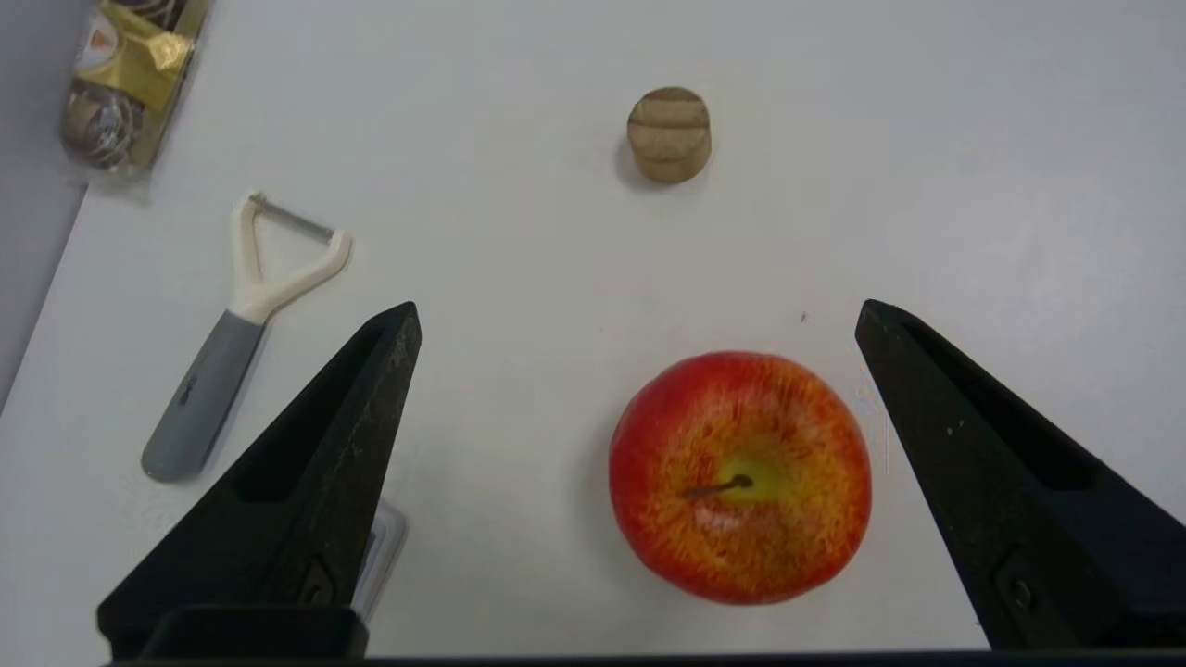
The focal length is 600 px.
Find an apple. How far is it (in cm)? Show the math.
Position in the image: (738, 457)
Edge pixels: (610, 478), (870, 478)
Span in pixels = 870 − 610 = 260 px
Physical span ≈ 7.2 cm
Depth = focal length × physical span ÷ span in pixels = 600 × 7.2 ÷ 260 = 16.6 cm
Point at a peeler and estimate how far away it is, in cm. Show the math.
Position in the image: (179, 446)
Edge pixels: (176, 480), (299, 216)
Span in pixels = √((299 − 176)² + (480 − 216)²) = 291 px
Physical span ≈ 13.7 cm
Depth = focal length × physical span ÷ span in pixels = 600 × 13.7 ÷ 291 = 28.2 cm
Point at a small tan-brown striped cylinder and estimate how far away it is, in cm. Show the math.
Position in the image: (669, 135)
Edge pixels: (665, 88), (673, 182)
Span in pixels = √((673 − 665)² + (182 − 88)²) = 94 px
Physical span ≈ 3.6 cm
Depth = focal length × physical span ÷ span in pixels = 600 × 3.6 ÷ 94 = 23.0 cm
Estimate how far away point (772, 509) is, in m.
0.16
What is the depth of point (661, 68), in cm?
25.7
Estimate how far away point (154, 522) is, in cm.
29.3
